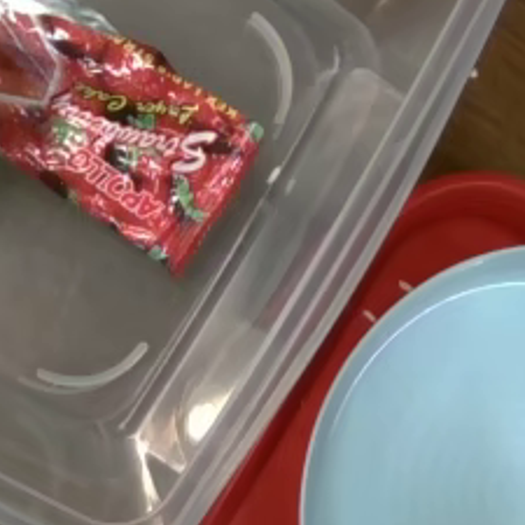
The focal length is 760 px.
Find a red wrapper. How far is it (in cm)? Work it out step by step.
Position in the image: (71, 96)
Opposite edges: (49, 185), (141, 44)
Size in the image = √((141 − 49)² + (185 − 44)²) = 168 px
Real size ≈ 5.2 cm
Distance = focal length × real size ÷ size in the image = 760 × 5.2 ÷ 168 = 23.5 cm
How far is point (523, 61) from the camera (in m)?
0.29
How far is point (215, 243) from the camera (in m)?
0.26
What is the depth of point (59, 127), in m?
0.24
